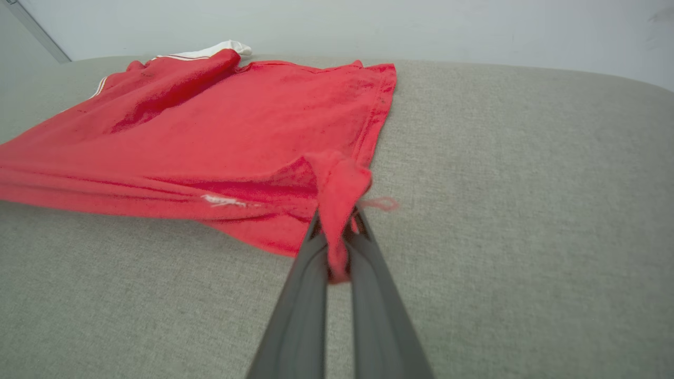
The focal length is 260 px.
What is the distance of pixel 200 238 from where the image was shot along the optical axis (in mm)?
192

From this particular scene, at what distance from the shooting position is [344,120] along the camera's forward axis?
0.808ft

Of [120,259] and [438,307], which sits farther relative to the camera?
[120,259]

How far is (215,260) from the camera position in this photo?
182 mm

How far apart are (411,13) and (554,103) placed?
0.299 metres

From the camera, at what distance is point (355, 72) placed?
0.301m

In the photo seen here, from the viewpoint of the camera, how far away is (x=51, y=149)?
9.88 inches

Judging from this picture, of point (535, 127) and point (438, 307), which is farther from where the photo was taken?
point (535, 127)

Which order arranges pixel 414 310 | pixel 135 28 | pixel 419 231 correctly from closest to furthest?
pixel 414 310, pixel 419 231, pixel 135 28

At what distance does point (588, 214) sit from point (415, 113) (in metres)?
0.160

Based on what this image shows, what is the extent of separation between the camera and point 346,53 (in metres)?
0.527

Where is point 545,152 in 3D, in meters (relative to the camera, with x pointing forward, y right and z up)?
(0.215, 0.179, 0.027)

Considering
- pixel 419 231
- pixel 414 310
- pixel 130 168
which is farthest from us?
pixel 130 168

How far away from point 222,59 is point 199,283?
0.941ft

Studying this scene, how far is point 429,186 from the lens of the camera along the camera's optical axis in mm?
202

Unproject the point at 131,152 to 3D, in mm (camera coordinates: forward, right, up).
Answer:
(239, -195, 30)

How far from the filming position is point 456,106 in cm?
26.2

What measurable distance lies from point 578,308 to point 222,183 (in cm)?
25.1

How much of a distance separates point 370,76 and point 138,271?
286 mm

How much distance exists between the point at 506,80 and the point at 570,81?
7.6 cm

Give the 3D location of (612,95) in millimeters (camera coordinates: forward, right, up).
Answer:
(269, 306, 99)

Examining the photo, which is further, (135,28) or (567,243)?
(135,28)

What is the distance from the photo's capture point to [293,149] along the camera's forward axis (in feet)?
0.743
